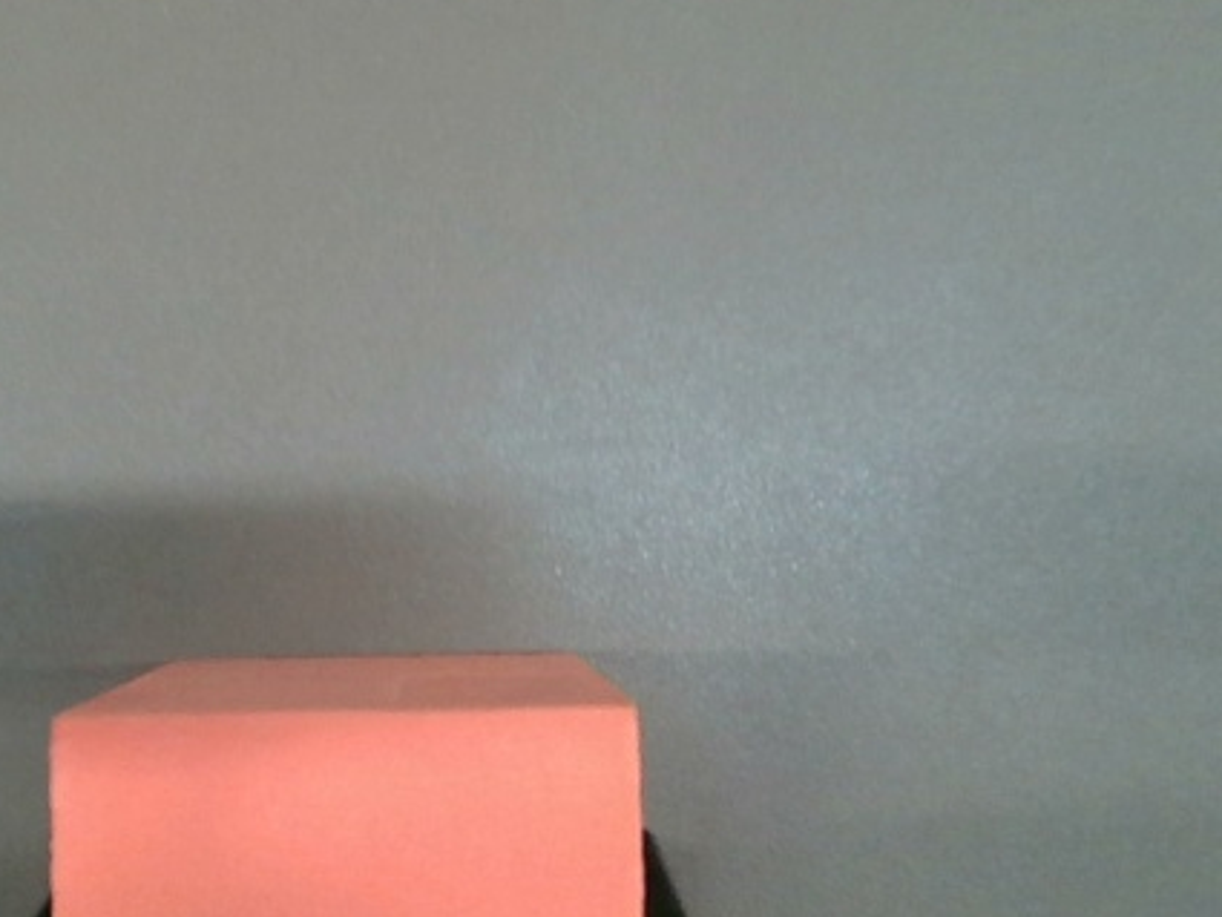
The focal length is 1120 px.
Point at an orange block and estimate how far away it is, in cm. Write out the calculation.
Position in the image: (346, 881)
Endpoints: (56, 904), (642, 904)
Apparent span = 642 − 56 = 586 px
Real span ≈ 6.0 cm
Distance = focal length × real span / apparent span = 1120 × 6.0 / 586 = 11.5 cm
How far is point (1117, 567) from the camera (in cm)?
17.5
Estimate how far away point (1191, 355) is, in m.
0.177
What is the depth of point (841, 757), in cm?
17.3
